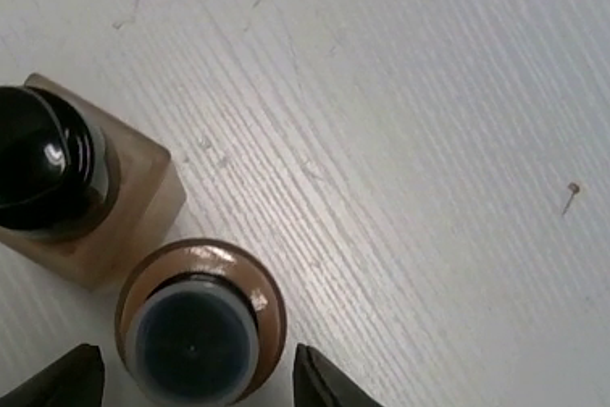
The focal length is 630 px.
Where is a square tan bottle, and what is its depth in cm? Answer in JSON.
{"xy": [55, 176], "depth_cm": 8.7}
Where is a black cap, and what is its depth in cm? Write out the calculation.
Location: (23, 151)
Edge pixels: (19, 230), (24, 88)
Apparent size = sqrt((24 - 19)**2 + (230 - 88)**2) = 142 px
Real size ~ 2.0 cm
Distance = focal length * real size / apparent size = 630 * 2.0 / 142 = 8.9 cm
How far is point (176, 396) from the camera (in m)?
0.09
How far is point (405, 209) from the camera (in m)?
0.18
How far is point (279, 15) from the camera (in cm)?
18.1
